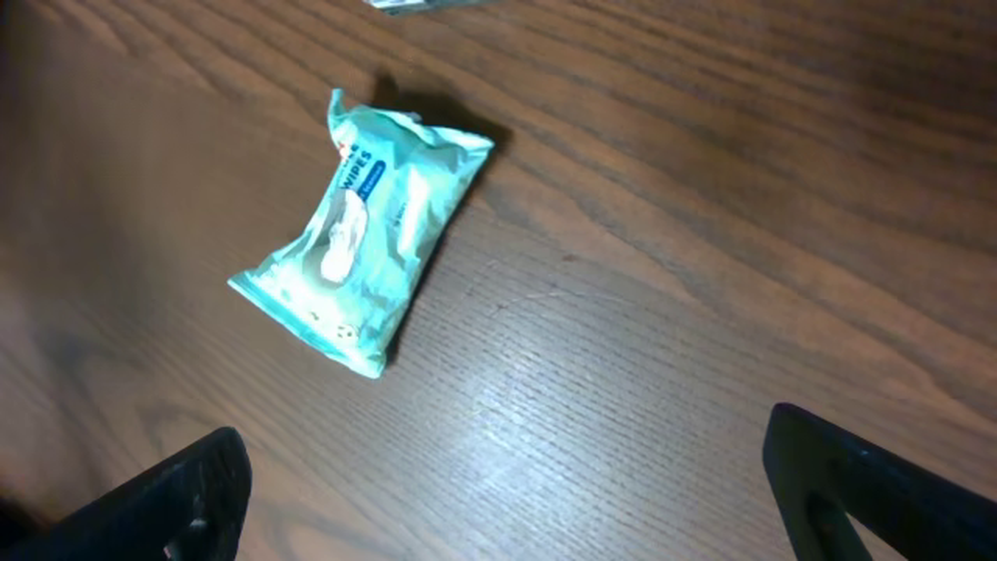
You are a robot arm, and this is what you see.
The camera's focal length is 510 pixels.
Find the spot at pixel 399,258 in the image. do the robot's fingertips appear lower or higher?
lower
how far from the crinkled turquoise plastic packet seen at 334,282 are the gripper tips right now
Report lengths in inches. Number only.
5.4
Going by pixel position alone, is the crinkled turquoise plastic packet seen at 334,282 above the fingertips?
yes
